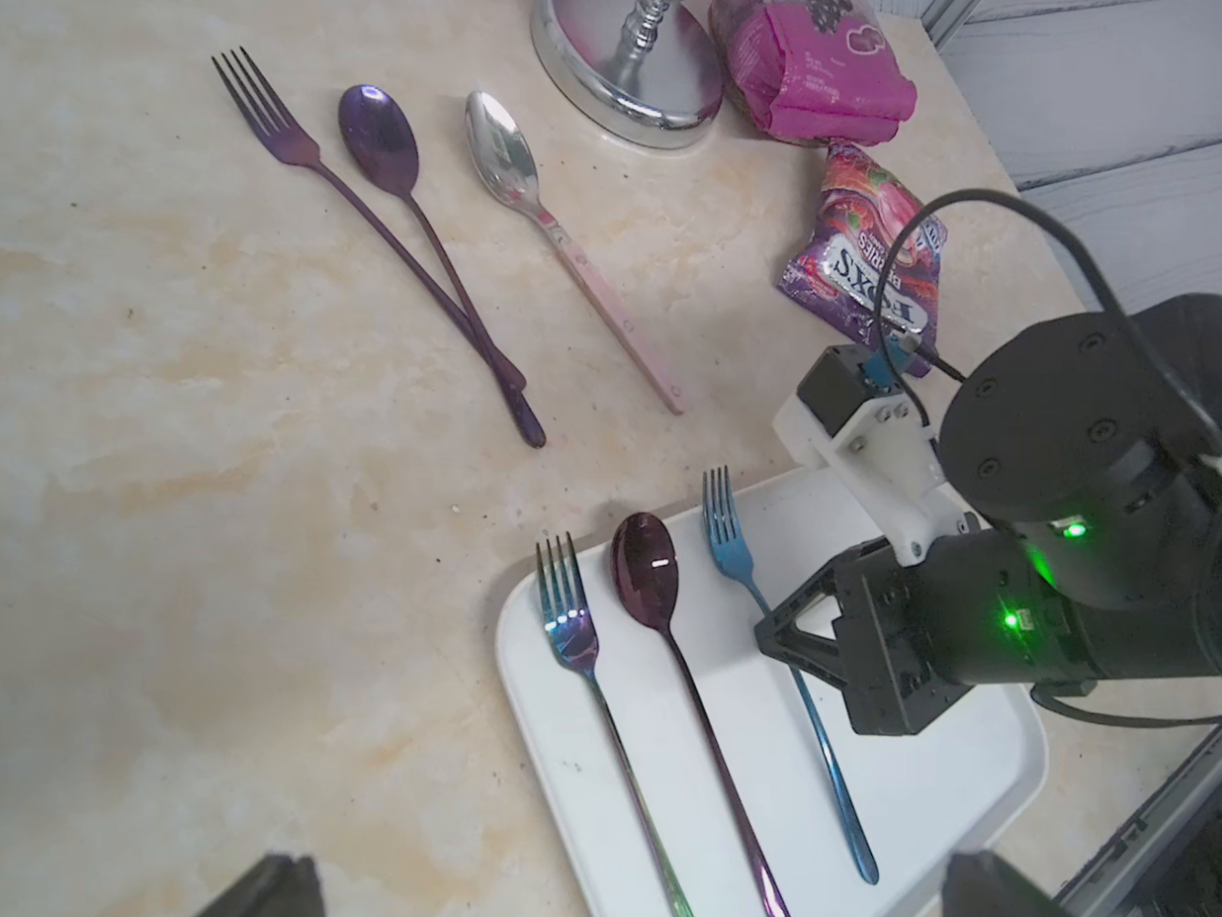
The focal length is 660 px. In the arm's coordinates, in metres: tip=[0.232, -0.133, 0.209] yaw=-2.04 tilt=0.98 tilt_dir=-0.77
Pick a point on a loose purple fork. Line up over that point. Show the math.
Loose purple fork: pixel (359, 207)
Spot straight below the gripper: (397, 834)
Error right in the image ~ -0.054 m
Error up in the image ~ 0.266 m
Image right, in the arm's axes = (cos(yaw), sin(yaw)) = (cos(-2.04), sin(-2.04)) = (-0.452, -0.892)
Image up, in the arm's axes = (-sin(yaw), cos(yaw)) = (0.892, -0.452)
Move = error right * image right + error up * image up = -0.054 * (-0.452, -0.892) + 0.266 * (0.892, -0.452) = (0.262, -0.072) m
Goal = tip + move = (0.232, -0.133) + (0.262, -0.072) = (0.494, -0.205) m
Length of the move = sqrt(0.262**2 + (-0.072)**2) = 0.272 m
Lined up before moving (within 0.02 m)? 0.272 >= 0.02, so no
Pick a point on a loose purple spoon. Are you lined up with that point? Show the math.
Loose purple spoon: pixel (389, 145)
Spot straight below the gripper: (397, 834)
Error right in the image ~ -0.046 m
Error up in the image ~ 0.302 m
Image right, in the arm's axes = (cos(yaw), sin(yaw)) = (cos(-2.04), sin(-2.04)) = (-0.452, -0.892)
Image up, in the arm's axes = (-sin(yaw), cos(yaw)) = (0.892, -0.452)
Move = error right * image right + error up * image up = -0.046 * (-0.452, -0.892) + 0.302 * (0.892, -0.452) = (0.290, -0.095) m
Goal = tip + move = (0.232, -0.133) + (0.290, -0.095) = (0.522, -0.228) m
Length of the move = sqrt(0.290**2 + (-0.095)**2) = 0.305 m
Lined up (within 0.02 m)? 0.305 >= 0.02, so no
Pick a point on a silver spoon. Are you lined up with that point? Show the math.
Silver spoon: pixel (507, 153)
Spot straight below the gripper: (397, 834)
Error right in the image ~ 0.016 m
Error up in the image ~ 0.322 m
Image right, in the arm's axes = (cos(yaw), sin(yaw)) = (cos(-2.04), sin(-2.04)) = (-0.452, -0.892)
Image up, in the arm's axes = (-sin(yaw), cos(yaw)) = (0.892, -0.452)
Move = error right * image right + error up * image up = 0.016 * (-0.452, -0.892) + 0.322 * (0.892, -0.452) = (0.280, -0.160) m
Goal = tip + move = (0.232, -0.133) + (0.280, -0.160) = (0.512, -0.293) m
Length of the move = sqrt(0.280**2 + (-0.160)**2) = 0.322 m
Lined up (within 0.02 m)? 0.322 >= 0.02, so no
